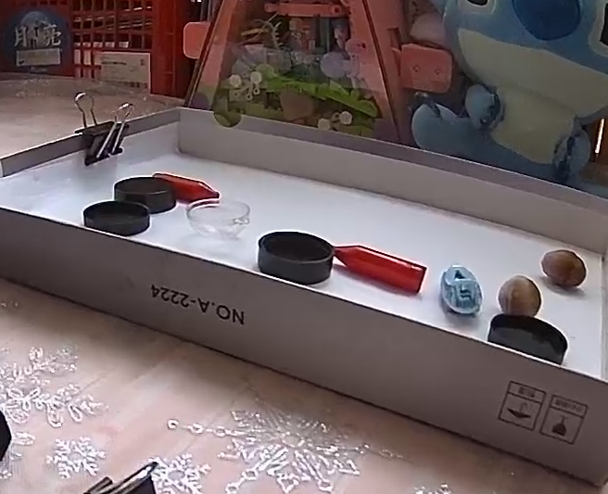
Q: Need the camera-distance difference: the point at column 508, row 346 minus the point at column 424, row 443. (Unit: inches) Leave out the unit.
A: 2
Q: Which is more close to camera, the point at column 430, row 248 or the point at column 10, row 39?
A: point at column 430, row 248
Q: the depth at the point at column 602, row 26 (inches)? Leave out the unit.
A: 17
Q: Looking at this photo, is the point at column 0, row 383 farther from the camera than the point at column 472, row 229?
A: No
